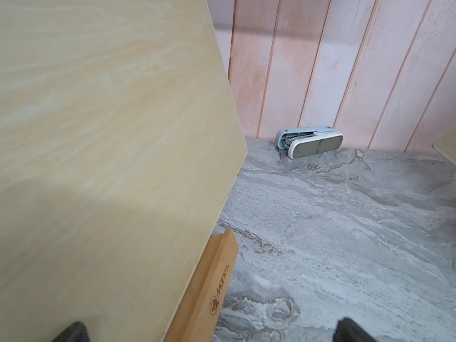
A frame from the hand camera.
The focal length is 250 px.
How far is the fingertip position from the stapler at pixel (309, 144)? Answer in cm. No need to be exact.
about 34 cm

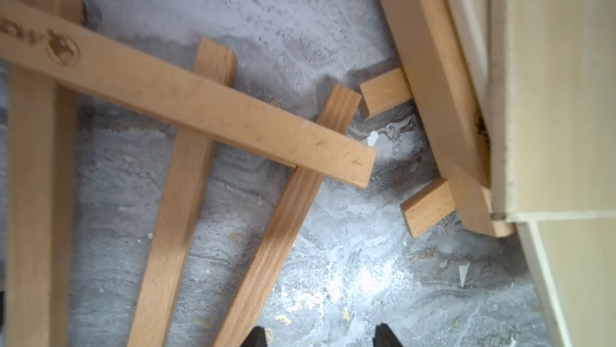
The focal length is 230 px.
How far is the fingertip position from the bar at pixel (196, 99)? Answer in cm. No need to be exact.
about 11 cm

